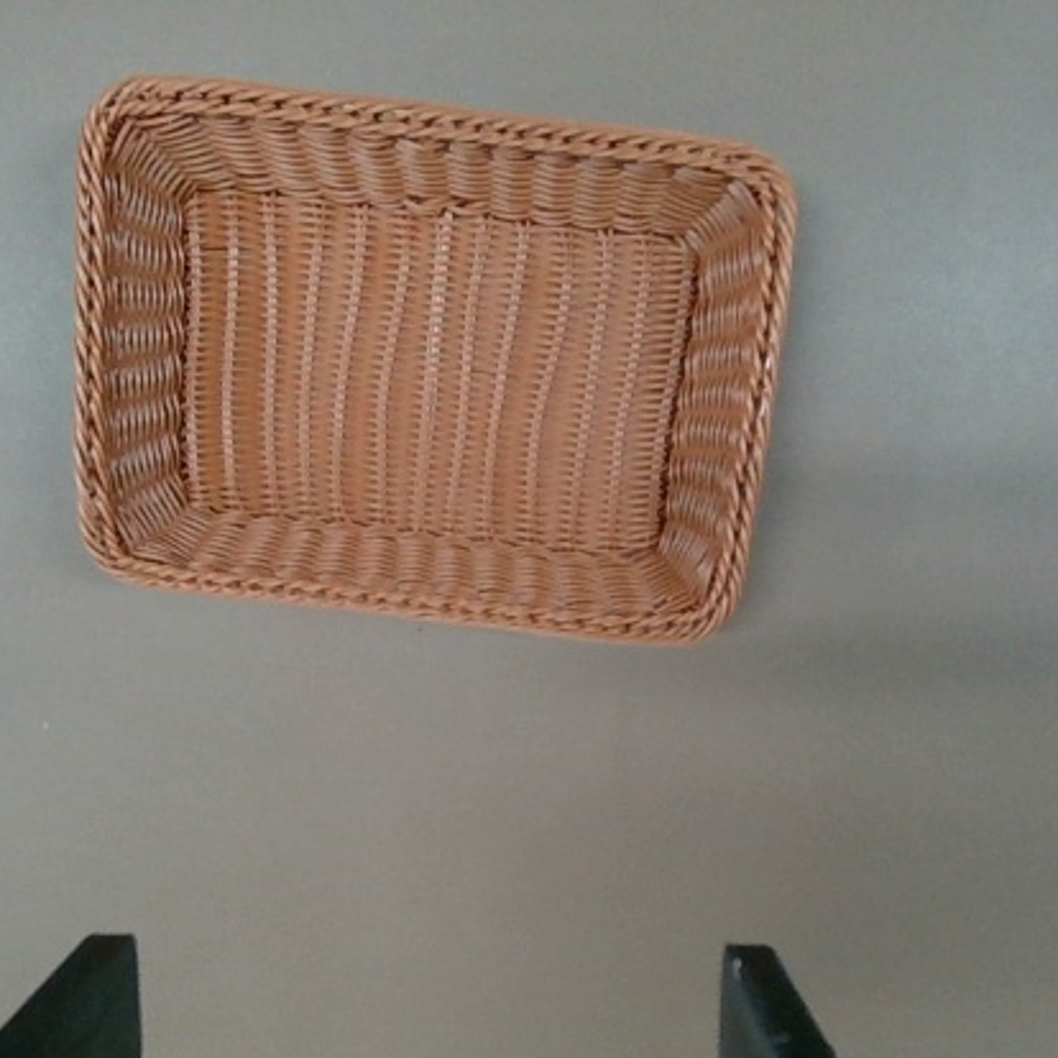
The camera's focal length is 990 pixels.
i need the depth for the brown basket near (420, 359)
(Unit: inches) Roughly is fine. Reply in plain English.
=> The brown basket near (420, 359) sits 21 in from the camera.
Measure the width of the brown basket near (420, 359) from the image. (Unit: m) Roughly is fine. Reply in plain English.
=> For the brown basket near (420, 359), the width is 0.24 m.
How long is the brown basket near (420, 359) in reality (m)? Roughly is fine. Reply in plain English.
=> Lengthwise, the brown basket near (420, 359) comes in at around 0.34 m.
